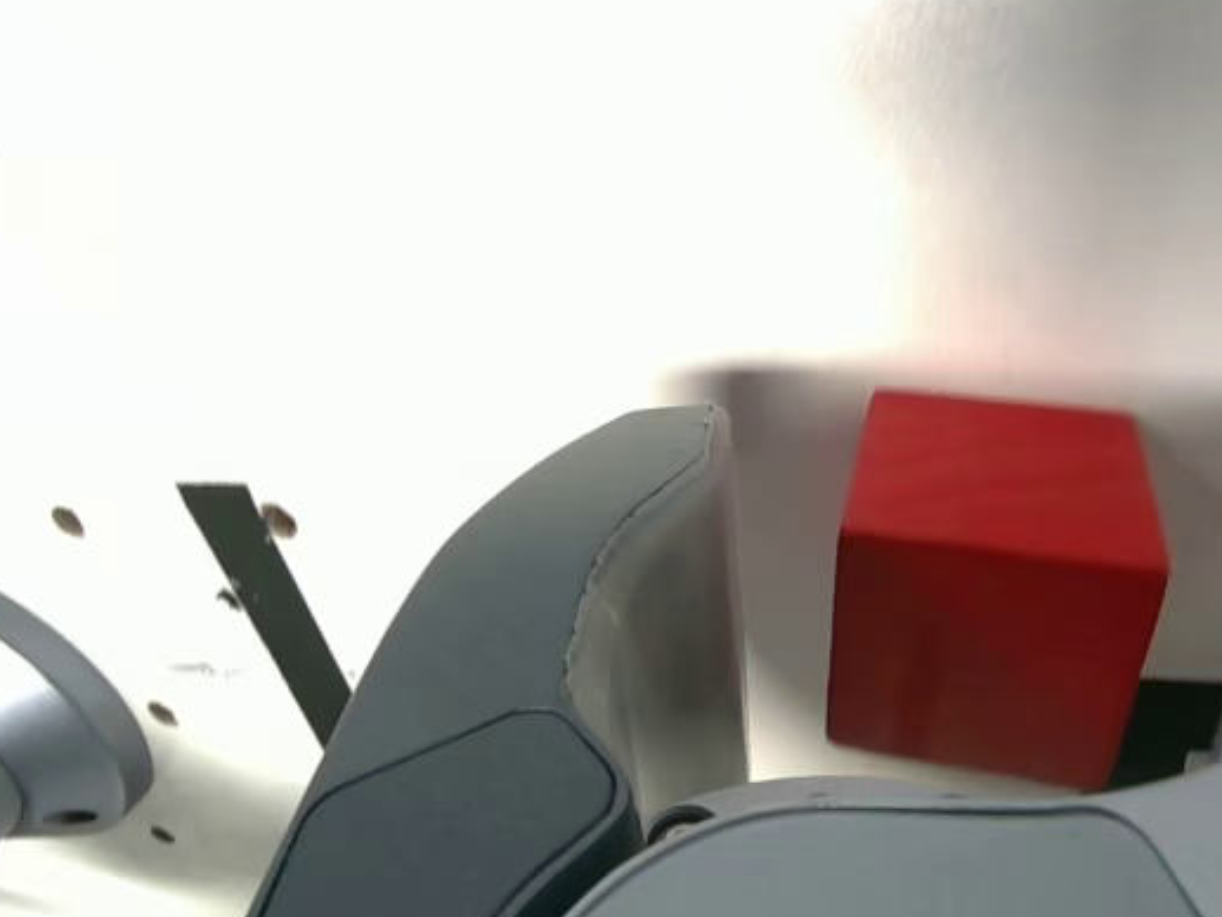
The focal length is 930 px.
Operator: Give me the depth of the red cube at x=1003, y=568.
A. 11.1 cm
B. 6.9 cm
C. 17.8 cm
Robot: A.
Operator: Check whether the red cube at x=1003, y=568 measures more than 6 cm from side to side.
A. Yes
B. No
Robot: B.
